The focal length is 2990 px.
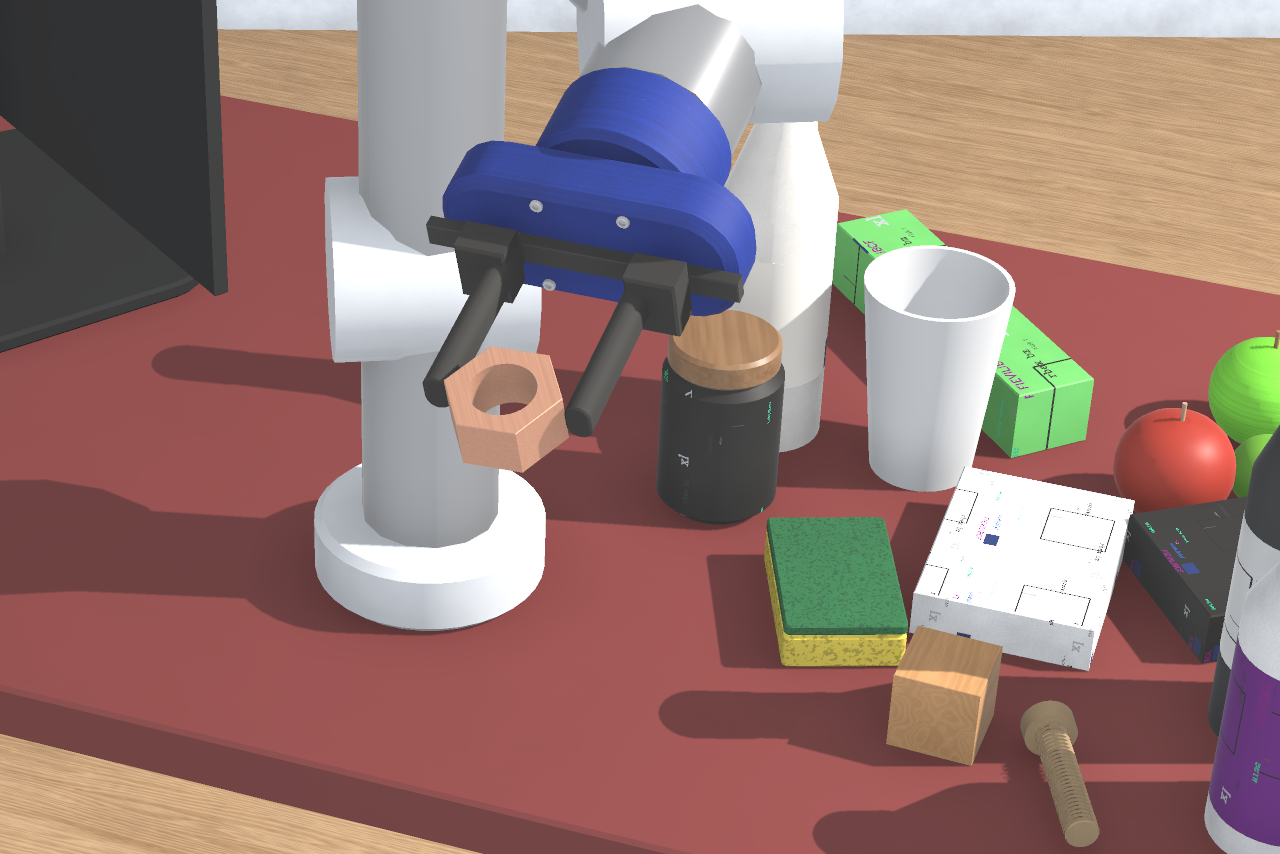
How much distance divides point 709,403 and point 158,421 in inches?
12.11

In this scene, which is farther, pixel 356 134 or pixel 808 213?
pixel 356 134

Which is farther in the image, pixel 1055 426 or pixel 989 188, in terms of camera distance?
pixel 989 188

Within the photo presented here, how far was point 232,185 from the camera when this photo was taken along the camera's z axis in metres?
1.80

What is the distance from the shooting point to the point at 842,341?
1.68 metres

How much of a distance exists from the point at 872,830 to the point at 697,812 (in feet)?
0.26

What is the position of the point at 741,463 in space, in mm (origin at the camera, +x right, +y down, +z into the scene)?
(51, 18, 1496)

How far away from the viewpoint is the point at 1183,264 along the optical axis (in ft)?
11.34

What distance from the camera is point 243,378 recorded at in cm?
161.9

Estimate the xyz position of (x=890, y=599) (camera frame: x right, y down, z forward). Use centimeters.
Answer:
(12.0, 8.3, 143.0)

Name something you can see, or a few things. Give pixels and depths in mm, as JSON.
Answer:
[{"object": "nut", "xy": [512, 431], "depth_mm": 1036}, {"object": "box", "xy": [1024, 566], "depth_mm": 1457}]

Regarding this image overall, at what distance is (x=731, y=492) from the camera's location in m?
1.50

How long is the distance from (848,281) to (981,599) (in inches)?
12.84

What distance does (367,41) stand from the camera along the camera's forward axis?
1.30 metres

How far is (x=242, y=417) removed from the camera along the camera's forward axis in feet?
5.21

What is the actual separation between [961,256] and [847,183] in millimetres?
2054

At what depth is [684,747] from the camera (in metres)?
1.37

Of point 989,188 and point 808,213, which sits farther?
point 989,188
